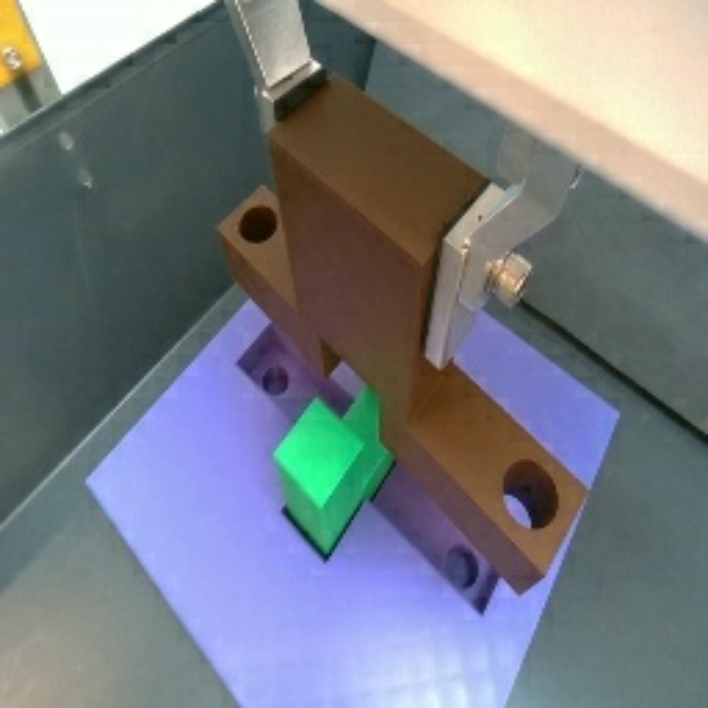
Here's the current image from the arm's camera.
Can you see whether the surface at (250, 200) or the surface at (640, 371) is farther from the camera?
The surface at (640, 371) is further.
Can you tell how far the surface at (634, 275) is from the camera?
About 32.3 cm.
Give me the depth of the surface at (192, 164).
32.4 cm from the camera.
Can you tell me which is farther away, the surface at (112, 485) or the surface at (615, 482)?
the surface at (615, 482)
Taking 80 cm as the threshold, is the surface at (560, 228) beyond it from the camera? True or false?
false
